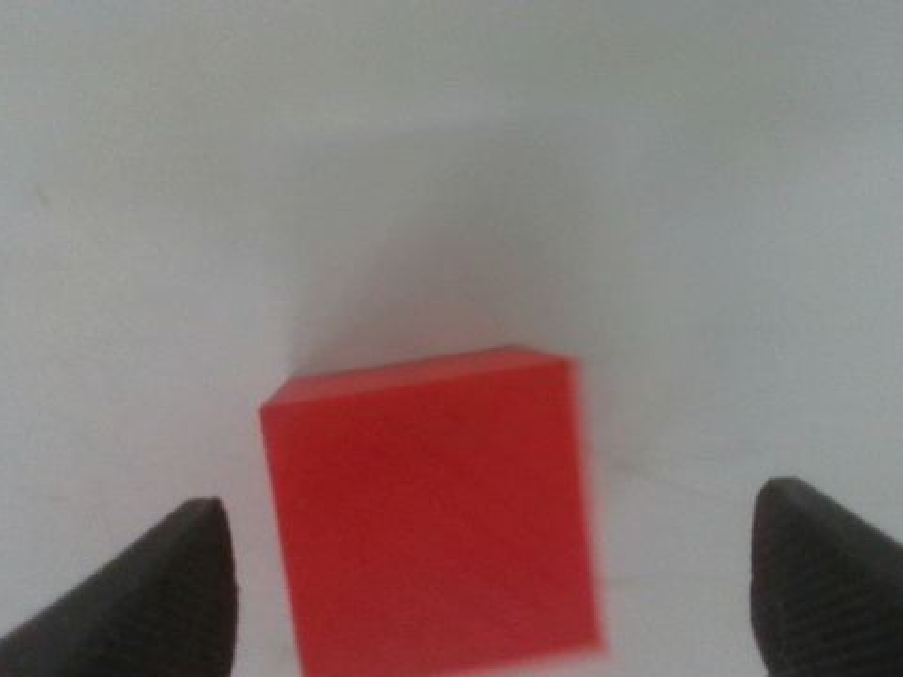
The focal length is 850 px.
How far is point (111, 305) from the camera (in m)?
0.169
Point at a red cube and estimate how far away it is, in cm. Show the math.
Pixel: (429, 508)
Endpoints: (280, 541), (583, 494)
Span in the image = sqrt((583 - 280)^2 + (541 - 494)^2) = 307 px
Physical span: about 5.3 cm
Distance from the camera = focal length * physical span / span in the image = 850 * 5.3 / 307 = 14.7 cm
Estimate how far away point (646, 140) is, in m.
0.180
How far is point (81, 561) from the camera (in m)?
0.174
